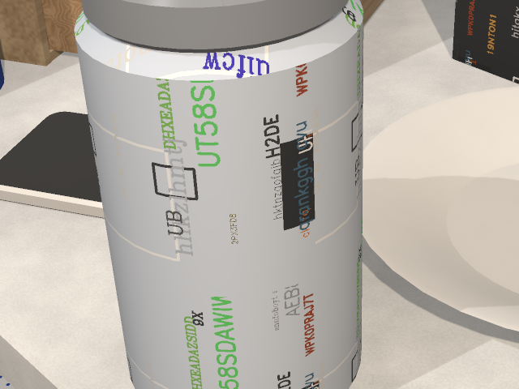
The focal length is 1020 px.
Give the depth of the spot at (9, 278) relative to the camera. Answer in cm. Number only.
41
how about the spot at (27, 73), is it farther than 90cm from the camera
no
For this image, determine the depth of the spot at (54, 378). Answer in cm. Number only.
36
Is the spot at (260, 378) more in the foreground than the spot at (454, 143)?
yes
I want to know how far the spot at (379, 229) is from the camera. Answer in cm. Number only.
39
Give me the direct distance from the spot at (9, 231) to the spot at (9, 278). Answer in cm. Number only.
3
